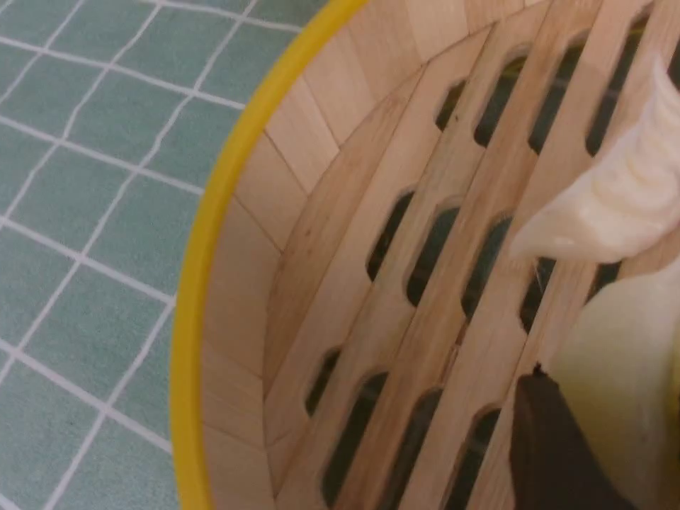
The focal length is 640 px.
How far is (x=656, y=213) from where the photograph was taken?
0.471 feet

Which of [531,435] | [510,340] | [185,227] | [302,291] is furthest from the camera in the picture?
[185,227]

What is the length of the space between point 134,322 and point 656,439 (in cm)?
17.3

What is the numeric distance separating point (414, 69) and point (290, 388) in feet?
0.327

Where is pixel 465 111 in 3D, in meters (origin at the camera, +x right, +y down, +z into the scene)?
(0.036, -0.041, 0.182)

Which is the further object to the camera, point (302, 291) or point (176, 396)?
point (302, 291)

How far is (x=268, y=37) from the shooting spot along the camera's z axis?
27.5 cm

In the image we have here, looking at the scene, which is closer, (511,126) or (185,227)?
(511,126)

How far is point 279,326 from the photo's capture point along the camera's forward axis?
0.554 feet

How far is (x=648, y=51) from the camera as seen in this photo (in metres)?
0.169

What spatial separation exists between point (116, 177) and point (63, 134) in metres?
0.045

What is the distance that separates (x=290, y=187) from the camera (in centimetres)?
17.4

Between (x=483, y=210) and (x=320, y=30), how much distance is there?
0.201 ft

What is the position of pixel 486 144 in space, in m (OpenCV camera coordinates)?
(0.041, -0.031, 0.179)

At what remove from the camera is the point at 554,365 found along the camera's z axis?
0.141 meters

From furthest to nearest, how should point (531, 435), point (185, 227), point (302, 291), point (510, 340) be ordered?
point (185, 227), point (302, 291), point (510, 340), point (531, 435)

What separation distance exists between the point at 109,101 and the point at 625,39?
0.214 metres

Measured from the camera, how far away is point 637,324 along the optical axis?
0.447 ft

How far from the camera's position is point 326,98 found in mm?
171

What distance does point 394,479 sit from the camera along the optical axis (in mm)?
147

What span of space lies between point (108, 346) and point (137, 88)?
0.122 m

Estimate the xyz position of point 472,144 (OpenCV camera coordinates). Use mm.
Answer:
(37, -31, 177)

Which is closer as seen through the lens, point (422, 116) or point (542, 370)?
point (542, 370)
